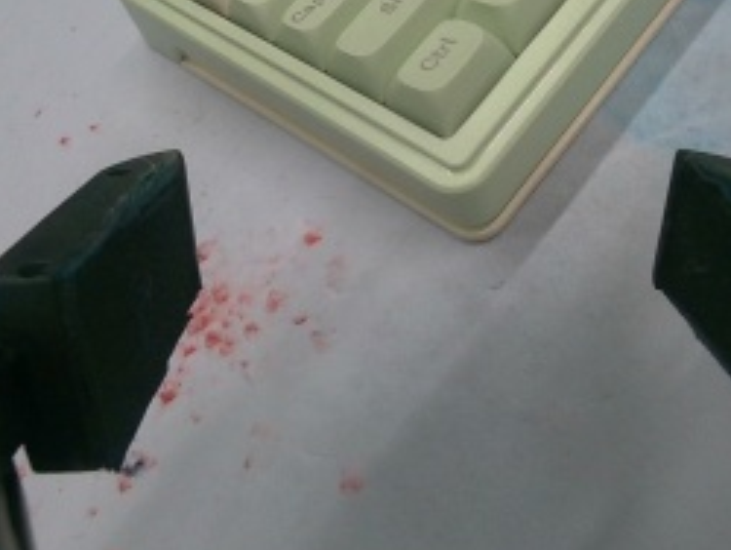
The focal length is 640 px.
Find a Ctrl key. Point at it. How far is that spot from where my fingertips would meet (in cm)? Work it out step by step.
Where the fingertips would meet: pixel (423, 204), depth: about 10.8 cm
Ctrl key: pixel (460, 59), depth: about 12.5 cm
Forward = object depth - fingertip depth = 12.5 - 10.8 = 1.7 cm
Right of the fingertips: about 0.8 cm
Down from the fingertips: about -2.9 cm
Straight-line distance = sqrt(forward^2 + right^2 + down^2) = sqrt(1.7^2 + 0.8^2 + (-2.9)^2) = 3.5 cm
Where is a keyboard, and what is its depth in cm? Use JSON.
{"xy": [428, 16], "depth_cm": 13.5}
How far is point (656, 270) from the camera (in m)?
0.112
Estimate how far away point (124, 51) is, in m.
0.220
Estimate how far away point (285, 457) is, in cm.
13.2
